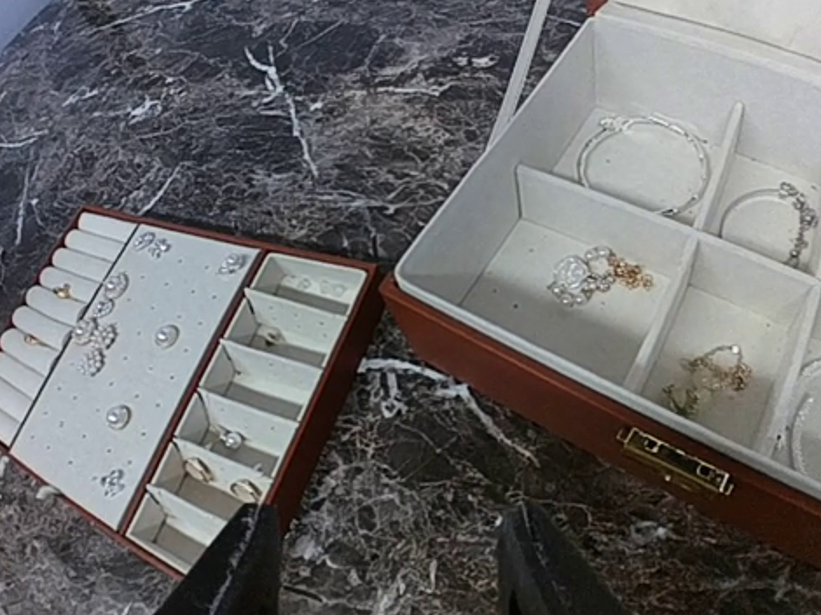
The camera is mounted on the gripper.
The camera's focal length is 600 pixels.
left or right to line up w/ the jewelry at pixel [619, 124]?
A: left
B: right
B
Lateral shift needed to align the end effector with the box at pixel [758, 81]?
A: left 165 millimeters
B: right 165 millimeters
B
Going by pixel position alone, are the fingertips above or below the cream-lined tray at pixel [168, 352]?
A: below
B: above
A
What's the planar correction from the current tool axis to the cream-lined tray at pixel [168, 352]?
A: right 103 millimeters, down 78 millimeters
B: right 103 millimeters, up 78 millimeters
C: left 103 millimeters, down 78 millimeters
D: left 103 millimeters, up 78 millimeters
C
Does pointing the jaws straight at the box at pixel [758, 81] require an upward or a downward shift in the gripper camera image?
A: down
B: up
B
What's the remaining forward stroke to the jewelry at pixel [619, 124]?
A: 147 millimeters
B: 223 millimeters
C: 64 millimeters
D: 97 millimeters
B
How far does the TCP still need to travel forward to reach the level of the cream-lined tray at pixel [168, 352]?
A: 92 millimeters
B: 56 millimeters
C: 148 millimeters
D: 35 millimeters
C
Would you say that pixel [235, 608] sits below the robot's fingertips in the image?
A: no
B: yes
B
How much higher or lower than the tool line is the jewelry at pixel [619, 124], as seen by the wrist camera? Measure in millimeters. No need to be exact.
Up 9 millimeters.
